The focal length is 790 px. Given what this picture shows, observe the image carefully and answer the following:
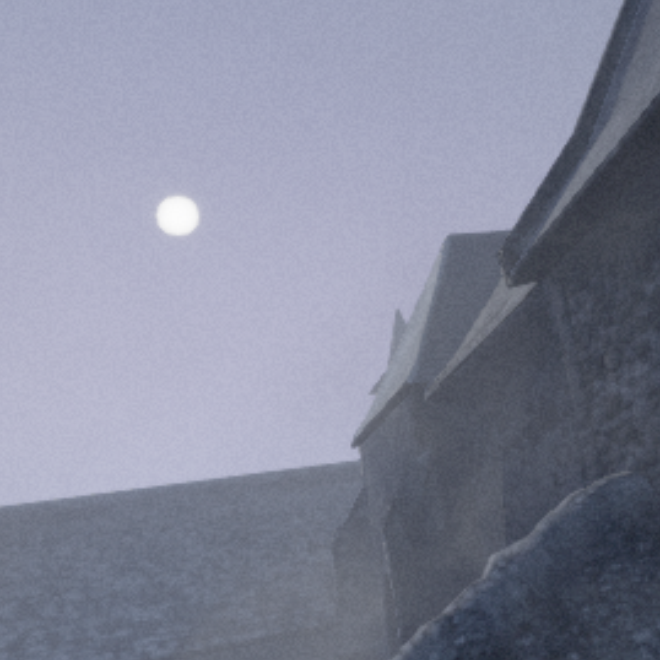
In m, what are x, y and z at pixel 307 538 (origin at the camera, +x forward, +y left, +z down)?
(32.25, 0.52, 8.04)

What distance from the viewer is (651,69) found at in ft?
21.5

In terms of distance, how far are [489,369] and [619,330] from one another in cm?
566

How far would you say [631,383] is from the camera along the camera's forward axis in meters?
6.44

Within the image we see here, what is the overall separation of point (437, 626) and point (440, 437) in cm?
966

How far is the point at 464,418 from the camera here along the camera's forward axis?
13736 millimetres

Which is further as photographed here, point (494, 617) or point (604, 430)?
point (604, 430)

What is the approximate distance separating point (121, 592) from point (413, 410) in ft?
60.6

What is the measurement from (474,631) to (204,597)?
25362 mm

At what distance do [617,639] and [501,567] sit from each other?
103 centimetres

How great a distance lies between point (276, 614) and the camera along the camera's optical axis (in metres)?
28.8

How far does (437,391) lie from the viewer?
46.9ft

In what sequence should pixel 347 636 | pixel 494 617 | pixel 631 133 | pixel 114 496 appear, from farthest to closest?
pixel 114 496
pixel 347 636
pixel 494 617
pixel 631 133

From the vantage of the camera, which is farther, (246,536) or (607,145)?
(246,536)

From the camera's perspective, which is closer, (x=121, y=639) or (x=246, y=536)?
(x=121, y=639)

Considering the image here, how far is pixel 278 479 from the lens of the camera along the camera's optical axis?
35.9 metres

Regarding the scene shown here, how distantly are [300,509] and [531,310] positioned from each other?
25173 millimetres

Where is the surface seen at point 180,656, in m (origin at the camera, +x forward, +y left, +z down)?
(27.64, 4.43, 10.36)

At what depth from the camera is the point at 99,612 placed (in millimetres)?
29557

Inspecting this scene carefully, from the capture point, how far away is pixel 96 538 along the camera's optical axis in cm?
3297

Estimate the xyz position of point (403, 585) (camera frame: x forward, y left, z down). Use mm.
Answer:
(14104, -1413, 4407)

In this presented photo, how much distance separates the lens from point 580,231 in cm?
695

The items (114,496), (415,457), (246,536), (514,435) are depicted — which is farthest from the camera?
(114,496)
